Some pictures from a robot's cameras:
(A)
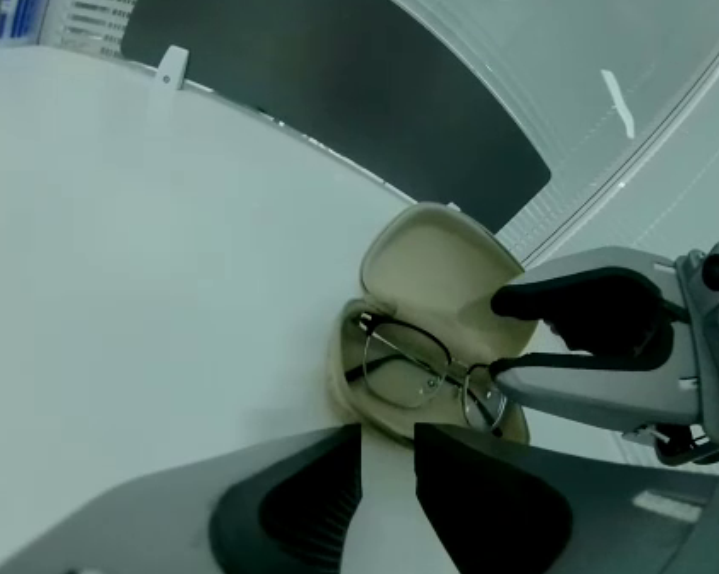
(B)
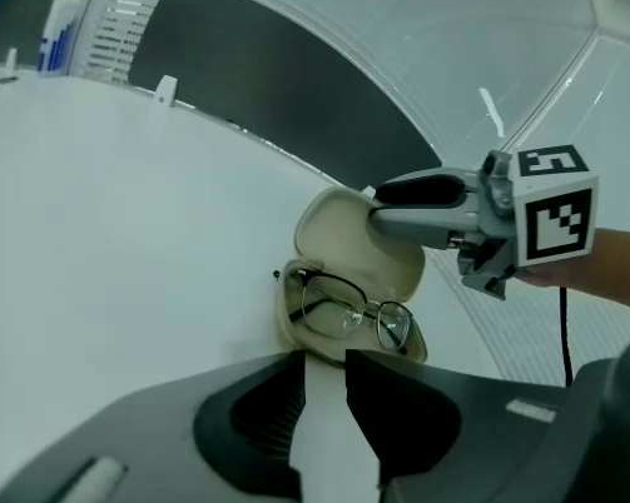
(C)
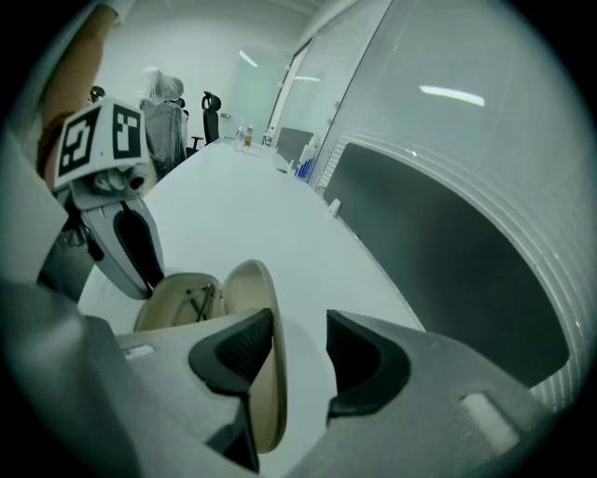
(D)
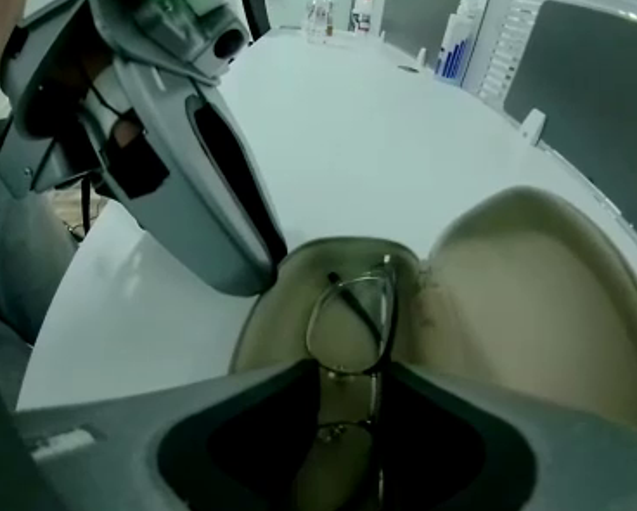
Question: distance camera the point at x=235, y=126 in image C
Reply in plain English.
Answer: 205.0 cm from the camera.

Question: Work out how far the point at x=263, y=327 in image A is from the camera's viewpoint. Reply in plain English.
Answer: 14.5 cm, roughly.

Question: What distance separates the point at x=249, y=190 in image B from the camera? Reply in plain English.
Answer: It's roughly 25.4 cm from the lens.

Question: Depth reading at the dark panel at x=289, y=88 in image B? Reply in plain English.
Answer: 33.6 cm from the camera.

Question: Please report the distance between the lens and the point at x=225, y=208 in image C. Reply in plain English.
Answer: It's about 32.5 cm away.

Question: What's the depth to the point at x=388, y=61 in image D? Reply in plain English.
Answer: Approximately 67.4 cm.

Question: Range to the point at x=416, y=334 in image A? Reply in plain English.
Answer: It's roughly 15.1 cm from the lens.

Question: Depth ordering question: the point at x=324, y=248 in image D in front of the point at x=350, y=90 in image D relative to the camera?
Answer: yes

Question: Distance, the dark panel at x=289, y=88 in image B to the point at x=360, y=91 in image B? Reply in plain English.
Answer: Somewhere around 15.7 cm.

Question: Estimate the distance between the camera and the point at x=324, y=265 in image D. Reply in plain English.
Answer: 13.9 cm or so.

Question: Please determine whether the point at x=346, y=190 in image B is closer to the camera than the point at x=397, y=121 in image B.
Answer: yes

